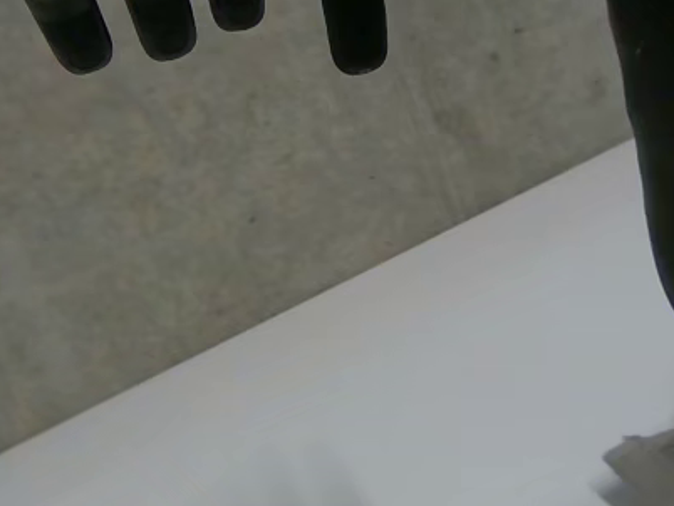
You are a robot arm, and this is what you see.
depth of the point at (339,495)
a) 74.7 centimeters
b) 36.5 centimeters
b
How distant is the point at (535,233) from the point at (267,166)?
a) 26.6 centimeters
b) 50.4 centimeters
a
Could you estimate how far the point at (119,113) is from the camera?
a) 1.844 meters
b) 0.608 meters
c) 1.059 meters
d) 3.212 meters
b
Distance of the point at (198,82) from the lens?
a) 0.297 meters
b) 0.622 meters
b
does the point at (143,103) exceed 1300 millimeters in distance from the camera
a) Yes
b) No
b
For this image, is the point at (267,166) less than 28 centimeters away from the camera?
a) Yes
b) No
b
